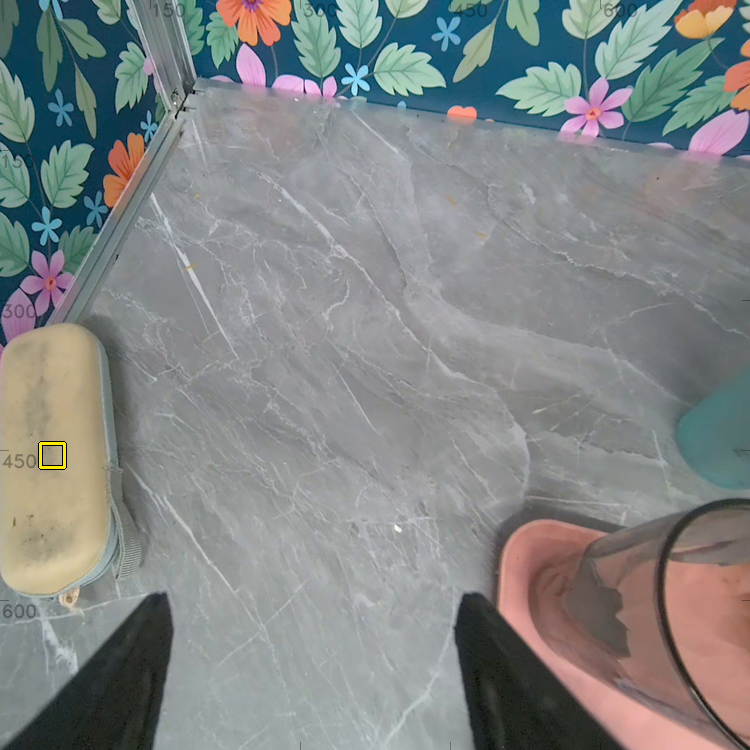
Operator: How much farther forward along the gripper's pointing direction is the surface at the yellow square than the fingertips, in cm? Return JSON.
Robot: {"result_cm": 16.9}
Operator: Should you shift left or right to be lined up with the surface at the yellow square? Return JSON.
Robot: {"result": "left"}
